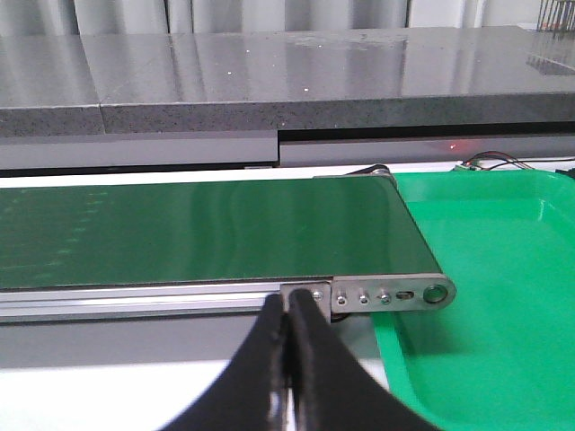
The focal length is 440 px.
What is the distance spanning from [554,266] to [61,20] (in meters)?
1.107

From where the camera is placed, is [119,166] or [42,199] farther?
[119,166]

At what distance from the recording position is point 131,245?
0.328 meters

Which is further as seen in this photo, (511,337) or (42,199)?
(42,199)

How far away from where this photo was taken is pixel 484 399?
0.931 feet

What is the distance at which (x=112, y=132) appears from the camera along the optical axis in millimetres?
562

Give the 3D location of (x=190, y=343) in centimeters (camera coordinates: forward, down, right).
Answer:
(33.6, 10.5, -7.1)

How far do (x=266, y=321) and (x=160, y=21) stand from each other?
3.589 feet

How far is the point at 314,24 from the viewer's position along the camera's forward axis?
1071 millimetres

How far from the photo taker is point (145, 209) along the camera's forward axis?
1.229 feet

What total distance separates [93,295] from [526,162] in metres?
0.560

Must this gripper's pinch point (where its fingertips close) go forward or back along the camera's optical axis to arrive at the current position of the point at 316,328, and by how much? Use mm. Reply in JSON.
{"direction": "back", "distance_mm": 25}

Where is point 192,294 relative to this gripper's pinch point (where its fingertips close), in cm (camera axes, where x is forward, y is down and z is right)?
(17.4, 2.7, -6.3)

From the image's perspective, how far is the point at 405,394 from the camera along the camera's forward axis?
0.259 meters

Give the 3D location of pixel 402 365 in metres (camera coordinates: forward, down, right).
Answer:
(0.279, 0.100, 0.073)

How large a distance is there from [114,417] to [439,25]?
1.063 metres

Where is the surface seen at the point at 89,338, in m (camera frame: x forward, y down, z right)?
(0.342, 0.102, -0.150)

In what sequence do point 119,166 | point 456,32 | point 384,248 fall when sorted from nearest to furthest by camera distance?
1. point 384,248
2. point 119,166
3. point 456,32

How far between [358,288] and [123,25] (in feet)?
3.264

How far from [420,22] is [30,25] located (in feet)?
3.045

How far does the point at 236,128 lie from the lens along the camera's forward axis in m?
0.567

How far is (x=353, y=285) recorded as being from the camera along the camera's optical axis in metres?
0.288

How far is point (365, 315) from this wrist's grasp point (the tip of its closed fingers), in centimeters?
25.0

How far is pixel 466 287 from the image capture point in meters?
0.378

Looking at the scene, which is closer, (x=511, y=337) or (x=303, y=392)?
(x=303, y=392)

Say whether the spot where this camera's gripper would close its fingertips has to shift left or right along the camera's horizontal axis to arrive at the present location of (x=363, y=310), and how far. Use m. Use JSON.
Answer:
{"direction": "right", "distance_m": 0.049}

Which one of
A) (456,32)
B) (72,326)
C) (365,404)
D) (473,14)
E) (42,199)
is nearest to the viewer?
(365,404)
